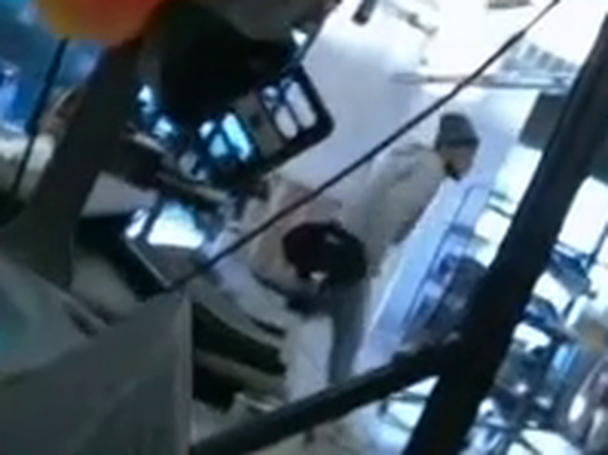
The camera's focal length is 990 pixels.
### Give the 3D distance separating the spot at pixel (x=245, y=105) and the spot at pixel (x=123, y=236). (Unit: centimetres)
107.4

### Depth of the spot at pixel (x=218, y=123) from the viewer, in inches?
16.1

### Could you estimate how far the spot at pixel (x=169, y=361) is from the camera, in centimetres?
9.3

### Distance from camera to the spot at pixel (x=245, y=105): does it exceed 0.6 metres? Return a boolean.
false

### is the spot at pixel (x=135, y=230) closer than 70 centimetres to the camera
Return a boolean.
false

